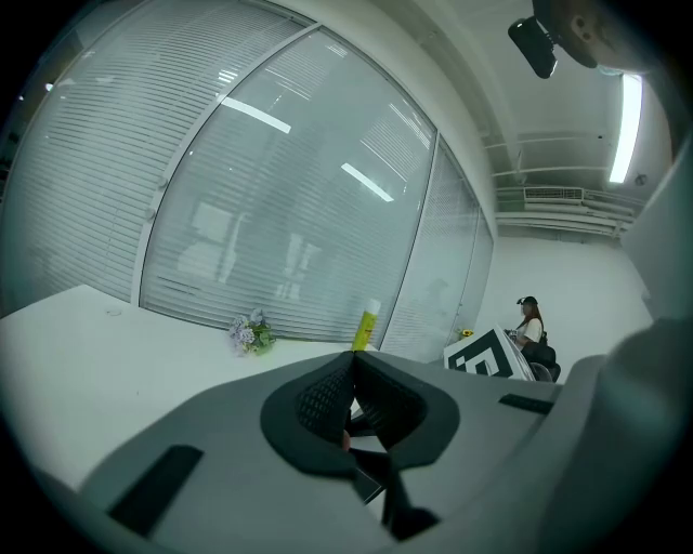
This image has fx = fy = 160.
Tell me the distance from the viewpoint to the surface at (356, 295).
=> approximately 29.1 inches
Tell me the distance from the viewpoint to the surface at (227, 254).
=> approximately 17.3 inches
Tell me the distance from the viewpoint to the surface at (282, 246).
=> approximately 20.9 inches
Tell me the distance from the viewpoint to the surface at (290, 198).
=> approximately 20.4 inches
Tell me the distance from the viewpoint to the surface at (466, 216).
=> approximately 52.8 inches
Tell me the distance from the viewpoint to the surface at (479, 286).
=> approximately 74.4 inches
